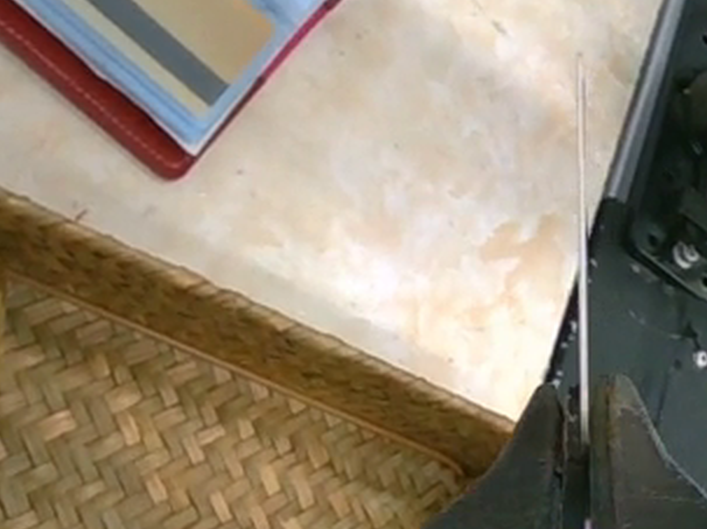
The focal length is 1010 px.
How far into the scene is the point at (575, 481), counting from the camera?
About 100 mm.

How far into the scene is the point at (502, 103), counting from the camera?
About 466 mm.

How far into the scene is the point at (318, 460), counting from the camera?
About 373 mm.

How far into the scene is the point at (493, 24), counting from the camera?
About 474 mm.

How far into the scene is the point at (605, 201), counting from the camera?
About 481 mm.

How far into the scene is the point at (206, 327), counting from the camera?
About 336 mm.

